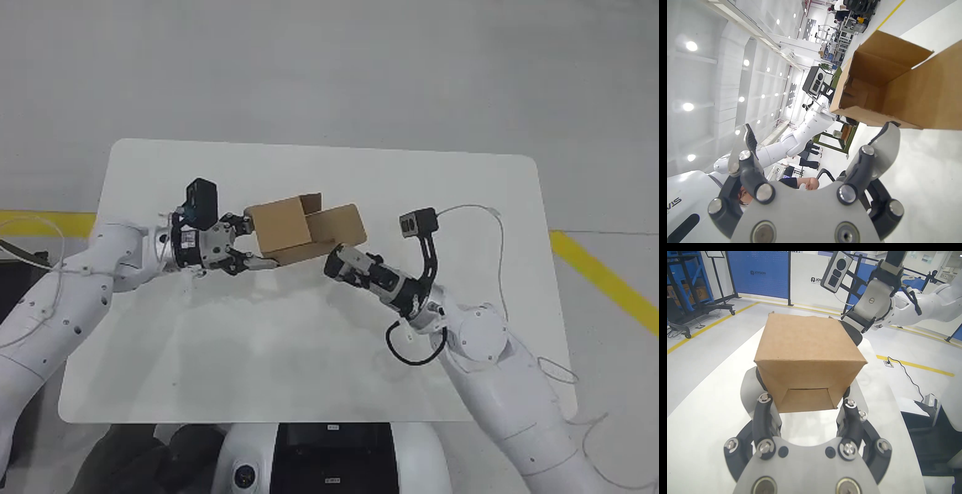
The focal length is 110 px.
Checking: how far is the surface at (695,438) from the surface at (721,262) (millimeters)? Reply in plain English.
Roughly 3810 mm.
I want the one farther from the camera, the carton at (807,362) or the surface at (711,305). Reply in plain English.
That would be the surface at (711,305).
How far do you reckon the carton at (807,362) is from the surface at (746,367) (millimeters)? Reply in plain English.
Roughly 350 mm in a straight line.
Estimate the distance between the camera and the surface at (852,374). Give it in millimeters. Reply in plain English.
Depth: 92 mm.
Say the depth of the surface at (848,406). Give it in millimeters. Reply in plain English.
87 mm from the camera.
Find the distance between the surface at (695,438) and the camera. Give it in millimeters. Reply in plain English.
That's 202 mm.
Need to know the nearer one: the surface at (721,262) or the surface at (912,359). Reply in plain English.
It looks like the surface at (912,359) is nearer.
